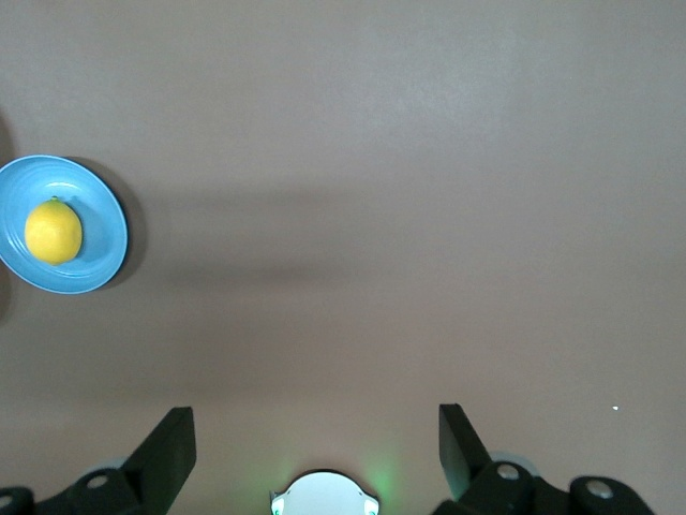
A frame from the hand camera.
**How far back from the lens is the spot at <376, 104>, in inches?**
21in

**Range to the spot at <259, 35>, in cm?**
52cm

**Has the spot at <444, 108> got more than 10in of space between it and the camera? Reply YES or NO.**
YES

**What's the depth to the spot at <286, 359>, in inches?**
26in

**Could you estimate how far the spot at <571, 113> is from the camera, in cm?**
54cm

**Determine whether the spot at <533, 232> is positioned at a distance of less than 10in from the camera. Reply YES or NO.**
NO

